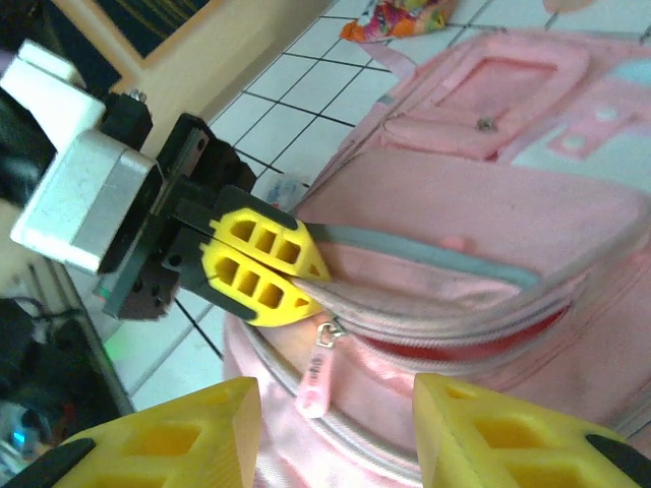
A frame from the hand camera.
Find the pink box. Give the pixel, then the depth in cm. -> not in frame
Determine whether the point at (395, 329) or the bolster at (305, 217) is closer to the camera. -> not in view
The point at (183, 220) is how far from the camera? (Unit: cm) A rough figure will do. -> 18cm
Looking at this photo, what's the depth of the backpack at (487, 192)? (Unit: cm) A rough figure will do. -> 23cm
